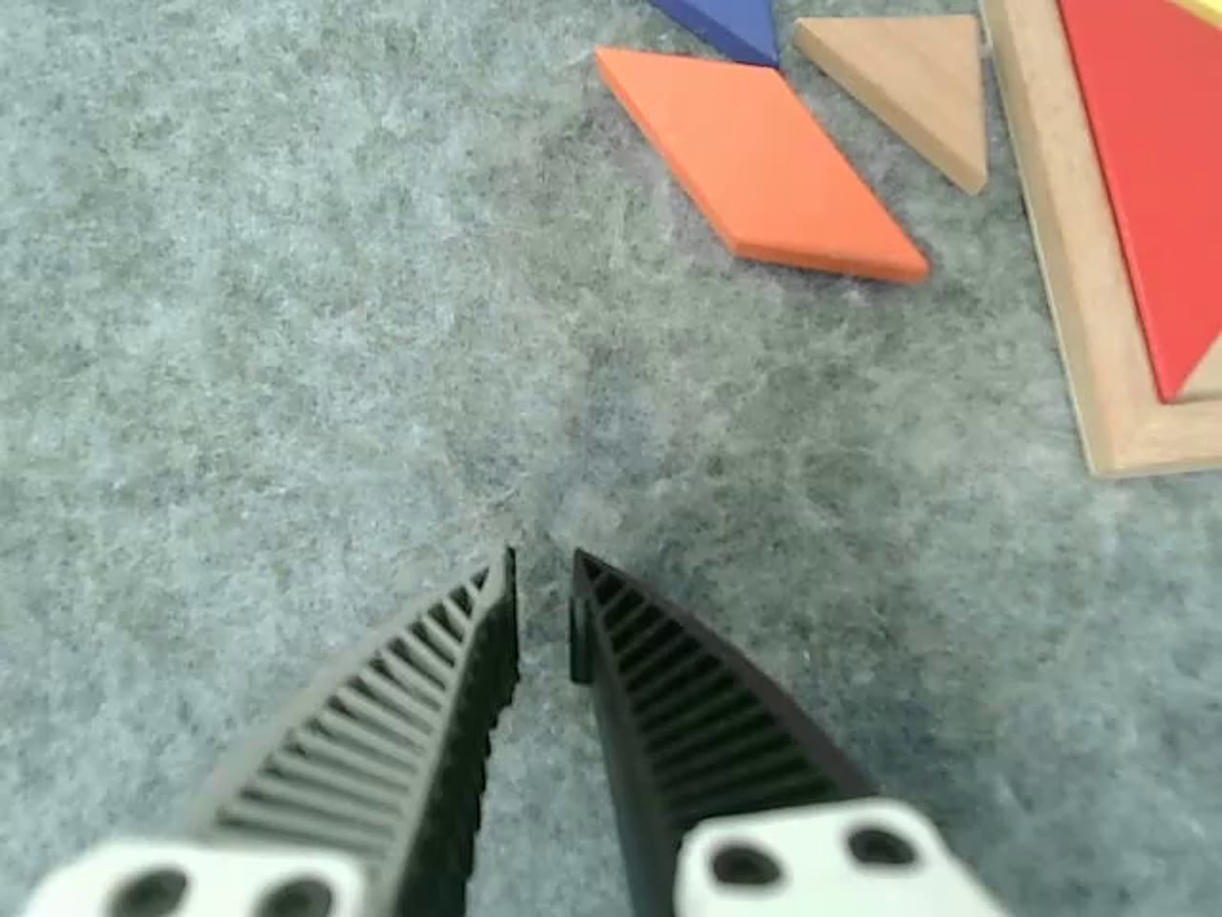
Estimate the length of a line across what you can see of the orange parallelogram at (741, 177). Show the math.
True span ~ 2.6 cm
Edges: (700, 210), (814, 121)
Span in pixels = sqrt((814 - 700)**2 + (210 - 121)**2) = 145 px
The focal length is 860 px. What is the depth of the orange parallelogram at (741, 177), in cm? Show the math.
Distance = focal length * true span / span in pixels = 860 * 2.6 / 145 = 15.4 cm
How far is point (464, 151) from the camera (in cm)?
16.5
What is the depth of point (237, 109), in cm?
17.1
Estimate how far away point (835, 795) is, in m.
0.08
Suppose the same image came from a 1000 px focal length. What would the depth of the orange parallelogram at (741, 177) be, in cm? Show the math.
Distance = focal length * true span / span in pixels = 1000 * 2.6 / 145 = 17.9 cm
